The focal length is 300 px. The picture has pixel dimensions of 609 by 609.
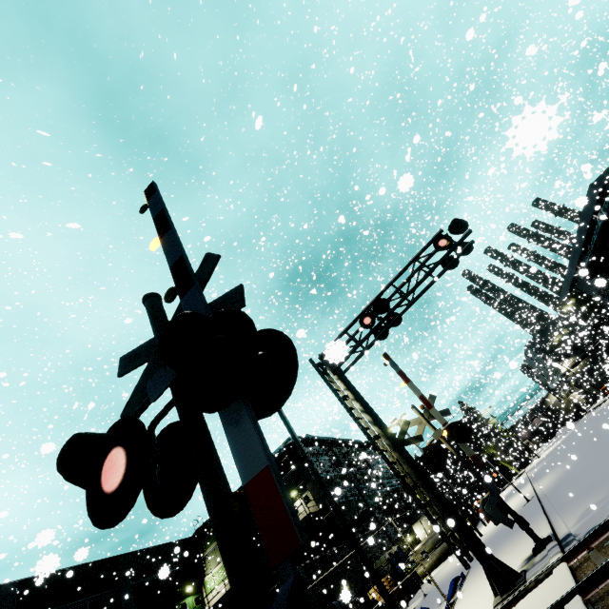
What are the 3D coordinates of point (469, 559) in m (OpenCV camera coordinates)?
(4.77, 7.37, 8.79)

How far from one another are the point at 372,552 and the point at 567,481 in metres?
17.7

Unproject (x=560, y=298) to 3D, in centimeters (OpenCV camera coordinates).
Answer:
(3227, -78, 3831)

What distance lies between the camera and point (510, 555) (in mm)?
10812

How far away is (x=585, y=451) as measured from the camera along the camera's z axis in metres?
20.5

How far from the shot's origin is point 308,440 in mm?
30469

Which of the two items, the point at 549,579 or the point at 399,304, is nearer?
the point at 549,579

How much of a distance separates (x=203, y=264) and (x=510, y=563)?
44.3ft

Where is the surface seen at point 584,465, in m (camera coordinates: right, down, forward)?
(15.20, 8.75, 16.52)

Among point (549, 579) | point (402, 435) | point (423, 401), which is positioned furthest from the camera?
point (423, 401)

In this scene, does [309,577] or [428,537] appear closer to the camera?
[309,577]

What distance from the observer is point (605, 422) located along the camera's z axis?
25.9 meters

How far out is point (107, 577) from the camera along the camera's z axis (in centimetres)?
2552

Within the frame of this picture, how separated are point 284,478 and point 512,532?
2092 centimetres

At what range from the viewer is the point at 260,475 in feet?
6.24

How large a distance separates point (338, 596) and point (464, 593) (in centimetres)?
1285

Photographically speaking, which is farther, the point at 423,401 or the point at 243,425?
the point at 423,401

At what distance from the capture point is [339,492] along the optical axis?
21.3 feet

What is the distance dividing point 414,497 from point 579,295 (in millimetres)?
41167

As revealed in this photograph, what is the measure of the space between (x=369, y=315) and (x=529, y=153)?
11.5m

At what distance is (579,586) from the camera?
16.9 ft

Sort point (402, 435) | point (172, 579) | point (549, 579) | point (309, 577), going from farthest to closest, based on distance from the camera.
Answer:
point (172, 579), point (309, 577), point (402, 435), point (549, 579)

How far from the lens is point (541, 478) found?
86.0 ft
